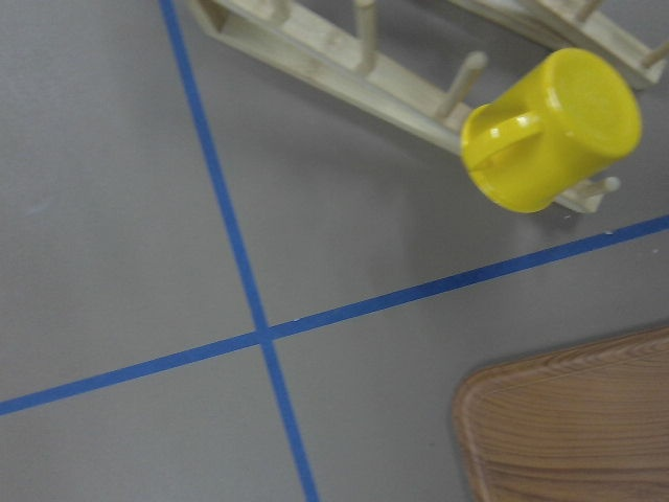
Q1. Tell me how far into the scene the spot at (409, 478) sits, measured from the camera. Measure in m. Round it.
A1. 0.36 m.

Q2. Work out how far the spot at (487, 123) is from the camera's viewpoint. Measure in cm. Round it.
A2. 29 cm.

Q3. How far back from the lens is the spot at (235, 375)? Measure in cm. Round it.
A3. 37 cm.

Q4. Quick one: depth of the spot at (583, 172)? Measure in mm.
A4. 263 mm.

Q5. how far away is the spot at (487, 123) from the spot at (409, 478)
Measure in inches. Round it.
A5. 10 in.

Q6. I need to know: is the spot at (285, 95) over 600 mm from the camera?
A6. No.

